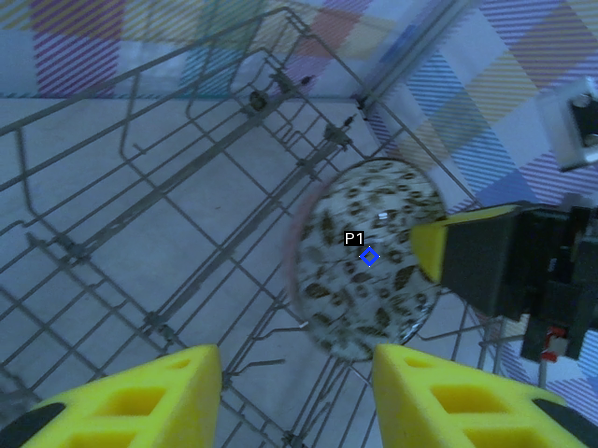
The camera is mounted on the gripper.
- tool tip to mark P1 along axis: 14.4 cm
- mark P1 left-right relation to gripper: right
